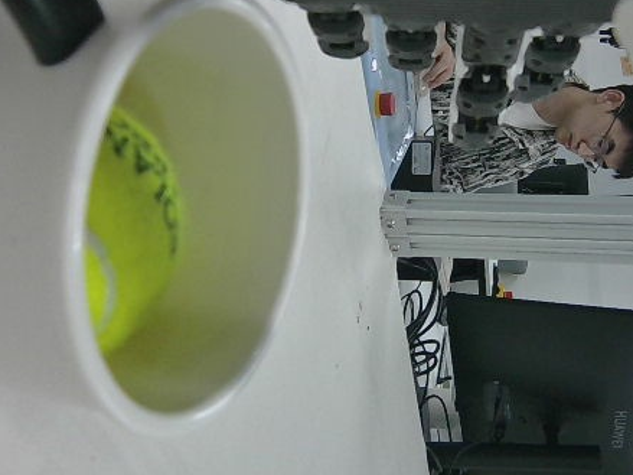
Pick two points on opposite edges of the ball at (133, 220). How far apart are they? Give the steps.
Actual size: about 6.3 cm
Opposite edges: (127, 339), (138, 123)
Size in the image = sqrt((138 - 127)^2 + (339 - 123)^2) = 216 px
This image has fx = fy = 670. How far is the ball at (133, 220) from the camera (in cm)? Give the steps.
Depth = focal length * actual size / size in the image = 670 * 6.3 / 216 = 19.5 cm
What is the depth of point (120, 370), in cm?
18.3
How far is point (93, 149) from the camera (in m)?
0.13
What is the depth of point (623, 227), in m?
0.67
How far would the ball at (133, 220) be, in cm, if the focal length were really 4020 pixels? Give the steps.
Depth = focal length * actual size / size in the image = 4020 * 6.3 / 216 = 117.2 cm
